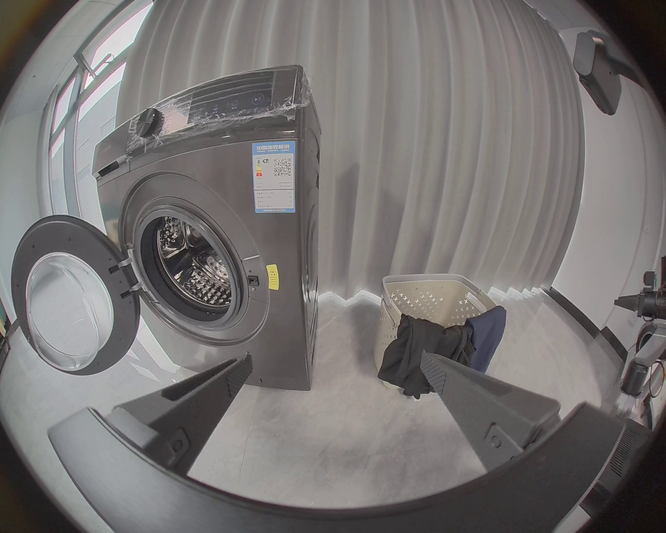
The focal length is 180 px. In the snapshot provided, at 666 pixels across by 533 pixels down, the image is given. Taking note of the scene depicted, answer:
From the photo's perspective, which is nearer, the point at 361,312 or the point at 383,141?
the point at 383,141

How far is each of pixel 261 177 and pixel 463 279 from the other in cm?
75.5

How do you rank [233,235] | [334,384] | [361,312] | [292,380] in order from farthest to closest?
[361,312] > [334,384] > [292,380] > [233,235]

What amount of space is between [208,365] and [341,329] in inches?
23.16

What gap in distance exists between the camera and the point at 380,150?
0.740m

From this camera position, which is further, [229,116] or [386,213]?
[386,213]

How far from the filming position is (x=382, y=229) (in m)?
0.904

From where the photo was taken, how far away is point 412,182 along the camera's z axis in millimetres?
730

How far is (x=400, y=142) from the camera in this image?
0.681 metres

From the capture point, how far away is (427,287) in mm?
646

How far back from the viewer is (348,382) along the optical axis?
59.8 cm

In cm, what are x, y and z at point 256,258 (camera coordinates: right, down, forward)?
(-14.0, -1.3, 32.0)

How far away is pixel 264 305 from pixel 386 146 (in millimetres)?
842

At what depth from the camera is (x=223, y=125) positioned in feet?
0.673

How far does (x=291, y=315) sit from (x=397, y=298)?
1.417 ft

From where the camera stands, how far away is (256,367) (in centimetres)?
47.8

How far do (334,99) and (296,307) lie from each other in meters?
0.863

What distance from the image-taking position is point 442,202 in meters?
0.756

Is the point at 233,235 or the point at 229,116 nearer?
the point at 229,116

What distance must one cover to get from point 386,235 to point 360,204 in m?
0.218

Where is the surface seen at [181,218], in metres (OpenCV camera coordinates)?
(-0.291, -0.091, 0.279)

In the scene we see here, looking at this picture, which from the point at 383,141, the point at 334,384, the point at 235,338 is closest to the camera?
the point at 235,338

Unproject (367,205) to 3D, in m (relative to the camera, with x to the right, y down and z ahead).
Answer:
(0.167, -0.289, 0.832)
